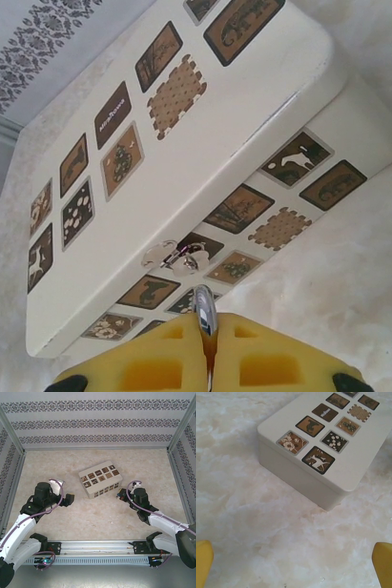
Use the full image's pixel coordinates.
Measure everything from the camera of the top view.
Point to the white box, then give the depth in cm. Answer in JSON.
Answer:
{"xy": [212, 122], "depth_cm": 17.0}

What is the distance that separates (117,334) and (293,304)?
0.110 metres

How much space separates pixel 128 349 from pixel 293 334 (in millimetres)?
149

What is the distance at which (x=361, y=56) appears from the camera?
227 millimetres

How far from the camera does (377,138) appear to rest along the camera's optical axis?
173 mm

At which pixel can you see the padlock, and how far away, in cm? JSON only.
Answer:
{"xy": [204, 306], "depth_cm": 8.6}

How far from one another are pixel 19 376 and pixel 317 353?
0.440 meters

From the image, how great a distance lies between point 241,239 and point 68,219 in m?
0.120

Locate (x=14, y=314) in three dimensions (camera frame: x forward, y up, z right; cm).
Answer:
(48.4, -15.2, -23.3)

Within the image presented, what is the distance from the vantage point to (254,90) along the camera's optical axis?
0.157m

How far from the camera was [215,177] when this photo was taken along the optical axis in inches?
6.23

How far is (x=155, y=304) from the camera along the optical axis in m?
0.224

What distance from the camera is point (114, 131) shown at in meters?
0.243

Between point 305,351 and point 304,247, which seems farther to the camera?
point 304,247

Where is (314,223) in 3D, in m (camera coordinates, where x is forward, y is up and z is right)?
(0.212, -0.016, 0.068)

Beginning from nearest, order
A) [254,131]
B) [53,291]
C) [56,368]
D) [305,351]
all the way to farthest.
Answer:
[305,351], [254,131], [53,291], [56,368]

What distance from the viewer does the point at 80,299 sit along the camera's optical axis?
0.204 meters

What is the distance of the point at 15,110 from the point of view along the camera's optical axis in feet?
2.633

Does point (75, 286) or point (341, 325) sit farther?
point (75, 286)
